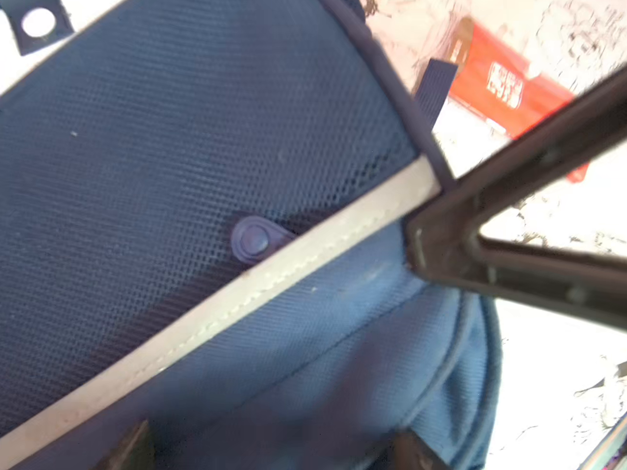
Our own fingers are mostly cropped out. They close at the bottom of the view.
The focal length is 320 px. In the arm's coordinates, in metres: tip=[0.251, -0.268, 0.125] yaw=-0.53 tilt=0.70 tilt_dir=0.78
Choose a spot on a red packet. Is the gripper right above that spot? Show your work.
Red packet: at (511, 87)
Where the gripper would land: (227, 387)
Gap right in the image: about 0.251 m
Gap up in the image: about 0.233 m
Image right, in the arm's axes = (cos(yaw), sin(yaw)) = (cos(-0.53), sin(-0.53)) = (0.863, -0.506)
Image up, in the arm's axes = (-sin(yaw), cos(yaw)) = (0.506, 0.863)
Move = gap right * image right + gap up * image up = 0.251 * (0.863, -0.506) + 0.233 * (0.506, 0.863) = (0.335, 0.074) m
Target = tip + move = (0.251, -0.268) + (0.335, 0.074) = (0.586, -0.194) m
Distance to move = sqrt(0.335^2 + 0.074^2) = 0.343 m
Lined up (within 0.02 m)? 0.343 >= 0.02, so no
